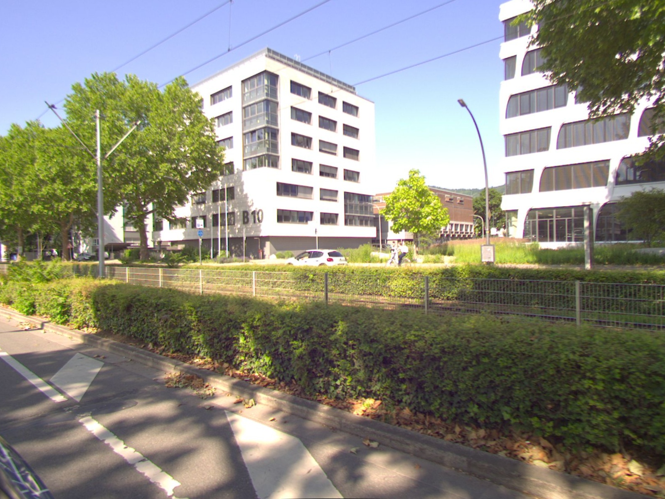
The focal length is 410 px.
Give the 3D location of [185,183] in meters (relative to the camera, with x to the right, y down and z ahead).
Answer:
(-15.47, -6.76, 43.91)

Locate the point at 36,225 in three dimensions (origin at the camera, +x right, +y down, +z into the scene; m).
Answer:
(-49.86, -3.90, 70.29)

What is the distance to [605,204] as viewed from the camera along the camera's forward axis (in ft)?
112

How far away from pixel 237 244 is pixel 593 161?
4094 centimetres

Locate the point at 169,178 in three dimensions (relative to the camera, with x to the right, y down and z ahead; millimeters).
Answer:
(-17995, -7623, 46033)

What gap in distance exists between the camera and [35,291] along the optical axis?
10.0m

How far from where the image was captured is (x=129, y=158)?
3907 centimetres

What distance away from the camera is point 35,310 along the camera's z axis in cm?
1034

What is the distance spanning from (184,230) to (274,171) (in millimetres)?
20627

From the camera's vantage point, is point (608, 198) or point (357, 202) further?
point (357, 202)

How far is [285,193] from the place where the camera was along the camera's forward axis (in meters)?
53.3

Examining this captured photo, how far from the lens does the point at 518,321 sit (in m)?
7.44

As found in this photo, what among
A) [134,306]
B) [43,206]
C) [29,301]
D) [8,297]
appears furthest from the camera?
[43,206]

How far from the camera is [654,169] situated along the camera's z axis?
104 ft

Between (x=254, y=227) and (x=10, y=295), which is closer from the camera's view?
(x=10, y=295)

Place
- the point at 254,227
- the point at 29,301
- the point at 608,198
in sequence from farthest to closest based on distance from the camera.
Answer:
the point at 254,227 → the point at 608,198 → the point at 29,301

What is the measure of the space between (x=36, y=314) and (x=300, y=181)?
45.6m

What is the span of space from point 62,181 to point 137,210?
1108 cm

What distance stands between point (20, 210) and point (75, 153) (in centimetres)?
3428

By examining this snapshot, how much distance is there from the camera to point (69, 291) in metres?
8.75

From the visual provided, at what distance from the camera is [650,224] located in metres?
23.7

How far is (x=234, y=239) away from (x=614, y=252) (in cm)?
4412

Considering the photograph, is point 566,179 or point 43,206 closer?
point 566,179
